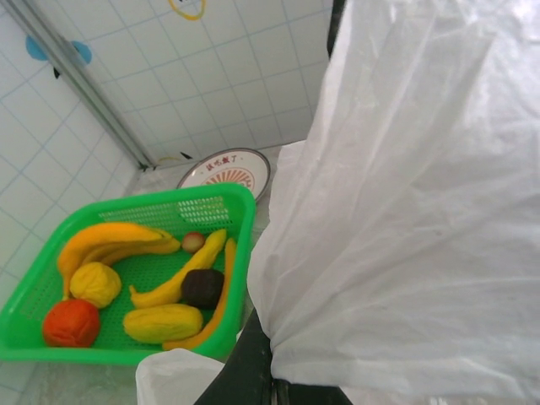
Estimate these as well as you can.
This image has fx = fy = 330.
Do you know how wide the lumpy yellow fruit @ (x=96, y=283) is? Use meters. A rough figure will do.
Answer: 0.07 meters
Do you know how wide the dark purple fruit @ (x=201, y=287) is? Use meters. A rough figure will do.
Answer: 0.06 meters
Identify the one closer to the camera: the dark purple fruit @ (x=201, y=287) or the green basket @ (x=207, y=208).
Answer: the dark purple fruit
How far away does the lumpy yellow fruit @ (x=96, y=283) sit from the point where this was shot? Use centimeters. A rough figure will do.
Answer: 51 centimeters
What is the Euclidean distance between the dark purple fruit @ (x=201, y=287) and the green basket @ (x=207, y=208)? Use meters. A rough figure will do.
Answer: 0.14 meters
